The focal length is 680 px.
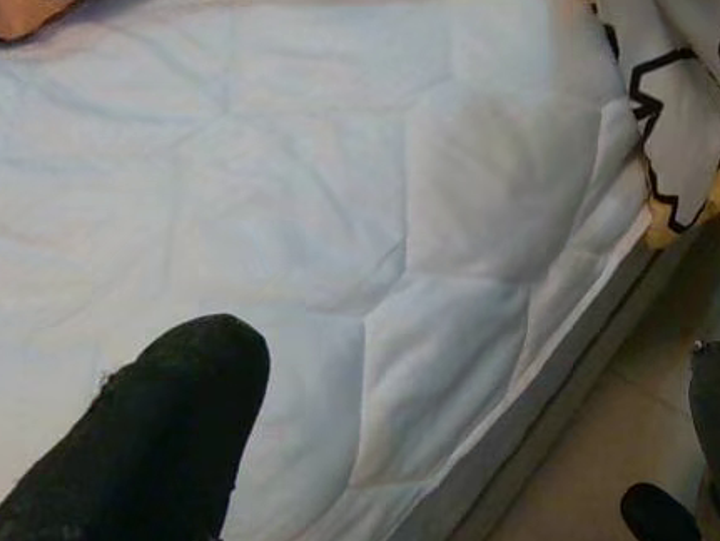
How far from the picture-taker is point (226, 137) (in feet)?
1.180

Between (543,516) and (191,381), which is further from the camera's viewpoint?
(543,516)

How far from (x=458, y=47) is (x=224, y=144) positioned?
135 millimetres

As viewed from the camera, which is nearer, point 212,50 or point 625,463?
point 212,50

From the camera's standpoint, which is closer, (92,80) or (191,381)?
(191,381)

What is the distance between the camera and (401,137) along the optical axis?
354 mm

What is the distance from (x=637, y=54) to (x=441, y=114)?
117 mm

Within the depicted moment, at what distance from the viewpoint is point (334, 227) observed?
0.337 meters

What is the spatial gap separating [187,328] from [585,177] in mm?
338

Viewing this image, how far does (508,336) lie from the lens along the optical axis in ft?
1.241

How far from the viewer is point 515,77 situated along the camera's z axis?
0.369 metres

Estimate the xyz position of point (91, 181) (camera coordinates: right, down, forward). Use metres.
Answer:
(-0.135, -0.044, 0.359)

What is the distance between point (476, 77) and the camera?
367mm

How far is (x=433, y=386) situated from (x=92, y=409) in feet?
0.912

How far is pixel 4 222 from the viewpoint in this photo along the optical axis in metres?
0.354

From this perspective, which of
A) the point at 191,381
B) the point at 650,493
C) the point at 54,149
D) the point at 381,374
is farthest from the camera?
the point at 650,493

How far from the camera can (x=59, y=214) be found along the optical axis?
351mm

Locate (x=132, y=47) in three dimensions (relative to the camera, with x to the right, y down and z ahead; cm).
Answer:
(-12.6, -12.4, 39.9)

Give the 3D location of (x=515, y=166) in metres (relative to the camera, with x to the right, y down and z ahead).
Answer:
(0.084, -0.055, 0.364)

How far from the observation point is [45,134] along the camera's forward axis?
0.378 metres

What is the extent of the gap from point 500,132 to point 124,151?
195mm

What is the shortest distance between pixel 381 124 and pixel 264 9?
105 millimetres

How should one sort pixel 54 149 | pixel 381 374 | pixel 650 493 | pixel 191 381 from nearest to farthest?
pixel 191 381, pixel 381 374, pixel 54 149, pixel 650 493
